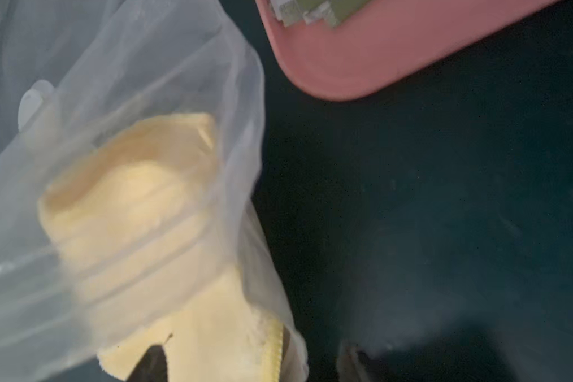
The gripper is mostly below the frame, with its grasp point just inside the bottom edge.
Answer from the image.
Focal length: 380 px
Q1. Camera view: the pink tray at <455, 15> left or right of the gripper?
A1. Right

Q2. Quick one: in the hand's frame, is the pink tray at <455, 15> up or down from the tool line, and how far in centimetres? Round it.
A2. 7 centimeters up

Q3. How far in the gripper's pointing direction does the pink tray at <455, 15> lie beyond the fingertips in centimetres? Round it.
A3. 9 centimeters

